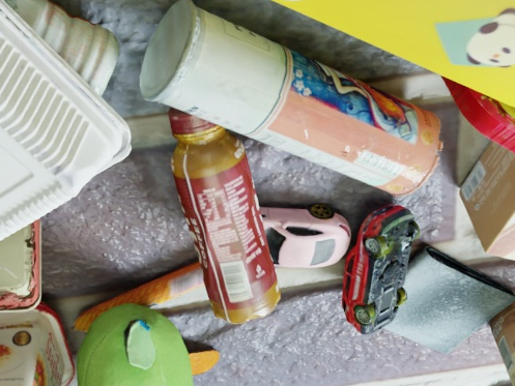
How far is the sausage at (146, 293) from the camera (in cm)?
82.5
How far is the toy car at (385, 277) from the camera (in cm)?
80.2
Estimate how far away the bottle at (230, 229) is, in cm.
72.3
